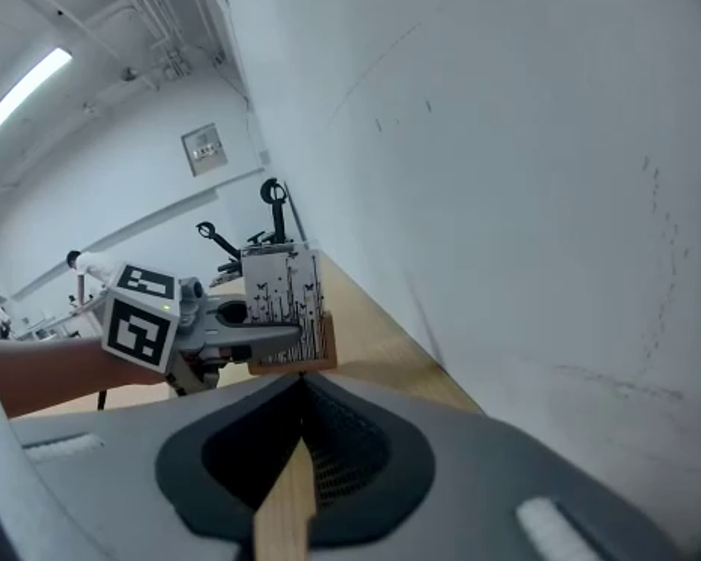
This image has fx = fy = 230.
For this image, is the surface at (443, 239) less than 20 cm away from the camera?
Yep
Please identify which of the surface at (355, 370) and the surface at (113, 116) is nearest the camera.
The surface at (355, 370)
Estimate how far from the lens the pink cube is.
I can't tell, because I don't see any pink cube.
Is a small wall plaque in the frame?
Yep
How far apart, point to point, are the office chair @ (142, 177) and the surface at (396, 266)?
I can't answer that: there isn't an office chair in the photo.
Find the marker cube and give the pixel.
(143, 322)
